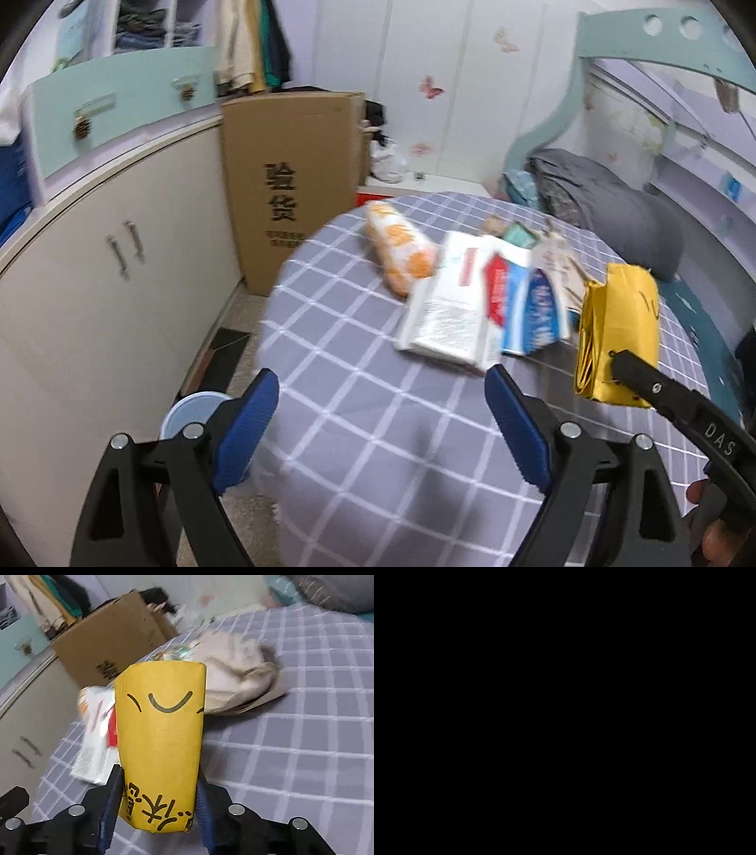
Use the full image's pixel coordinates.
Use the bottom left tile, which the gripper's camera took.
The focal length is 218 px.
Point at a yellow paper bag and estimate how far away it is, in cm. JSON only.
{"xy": [161, 744], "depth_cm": 9.9}
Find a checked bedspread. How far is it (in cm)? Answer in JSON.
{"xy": [314, 779], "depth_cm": 11.9}
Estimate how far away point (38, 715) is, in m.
0.876
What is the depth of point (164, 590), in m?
1.359
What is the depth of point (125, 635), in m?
0.904
